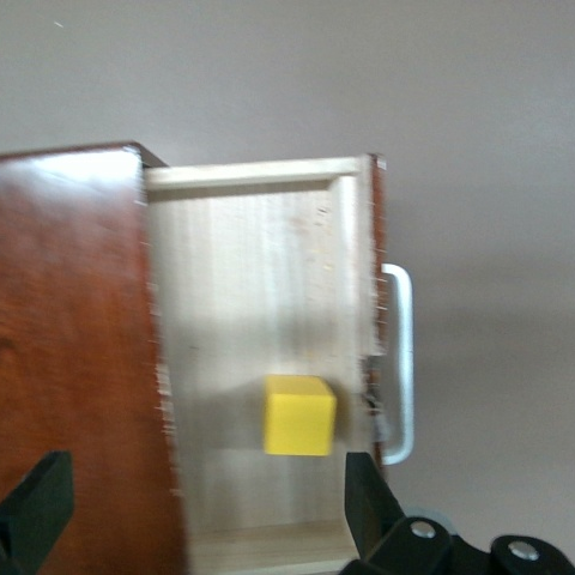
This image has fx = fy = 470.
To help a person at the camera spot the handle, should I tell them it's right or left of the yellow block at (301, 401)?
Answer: right
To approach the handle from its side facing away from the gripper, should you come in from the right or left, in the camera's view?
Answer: right
